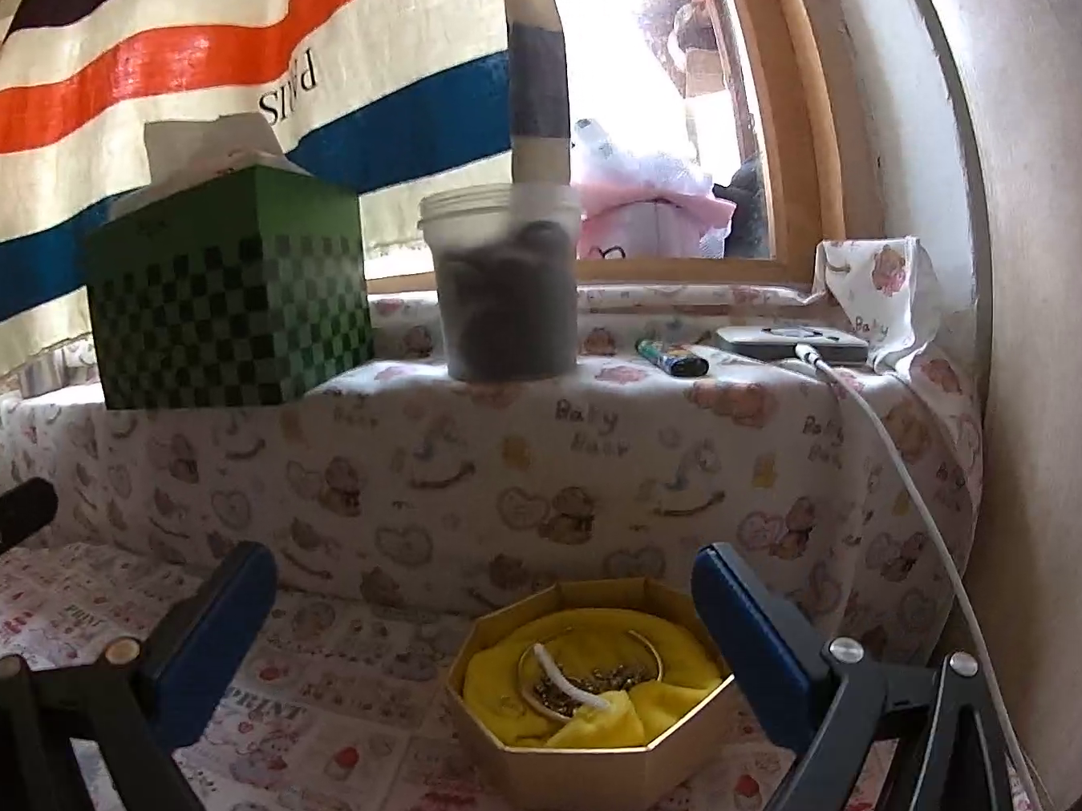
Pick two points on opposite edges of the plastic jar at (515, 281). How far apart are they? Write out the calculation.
Real span ≈ 7.6 cm
Edge pixels: (436, 285), (574, 279)
Span in the image = √((574 - 436)² + (285 - 279)²) = 138 px
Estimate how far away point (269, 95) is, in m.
0.355
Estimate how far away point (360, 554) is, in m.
0.289
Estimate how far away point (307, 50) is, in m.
0.278
